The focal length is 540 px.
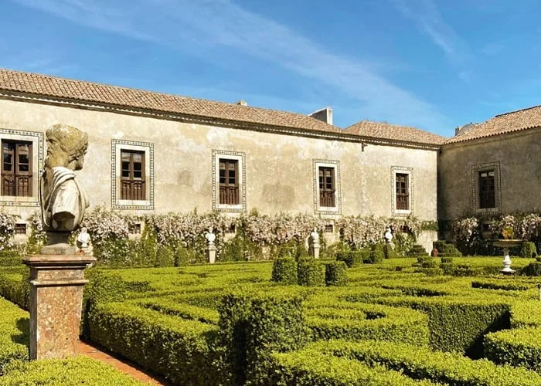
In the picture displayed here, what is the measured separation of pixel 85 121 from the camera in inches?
704

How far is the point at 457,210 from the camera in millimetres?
25438

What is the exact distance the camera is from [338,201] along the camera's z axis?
23359 millimetres

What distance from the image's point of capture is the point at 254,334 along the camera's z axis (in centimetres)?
463

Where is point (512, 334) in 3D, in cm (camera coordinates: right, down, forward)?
(206, 121, 464)

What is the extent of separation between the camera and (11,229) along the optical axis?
16469mm

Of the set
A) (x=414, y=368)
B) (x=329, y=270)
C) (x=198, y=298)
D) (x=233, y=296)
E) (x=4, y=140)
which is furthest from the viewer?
(x=4, y=140)

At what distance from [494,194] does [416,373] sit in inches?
859

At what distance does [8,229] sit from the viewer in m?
16.4

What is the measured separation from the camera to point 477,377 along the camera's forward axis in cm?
340

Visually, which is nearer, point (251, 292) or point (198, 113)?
point (251, 292)

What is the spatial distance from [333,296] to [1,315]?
4.56 m

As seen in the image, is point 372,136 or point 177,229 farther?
point 372,136

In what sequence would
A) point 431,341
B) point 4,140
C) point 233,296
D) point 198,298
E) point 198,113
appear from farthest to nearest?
1. point 198,113
2. point 4,140
3. point 198,298
4. point 431,341
5. point 233,296

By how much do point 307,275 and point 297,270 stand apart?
73 cm

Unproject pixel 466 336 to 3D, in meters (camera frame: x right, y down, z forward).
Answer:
(2.39, 1.75, 6.64)

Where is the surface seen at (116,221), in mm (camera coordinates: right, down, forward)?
(-5086, 931, 17953)

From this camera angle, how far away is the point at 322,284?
1052cm

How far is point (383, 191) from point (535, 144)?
256 inches

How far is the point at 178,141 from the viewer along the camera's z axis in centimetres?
1978

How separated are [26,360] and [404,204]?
22216 mm

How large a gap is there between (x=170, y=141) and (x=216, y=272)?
7768 mm

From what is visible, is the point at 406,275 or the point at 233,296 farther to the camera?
the point at 406,275
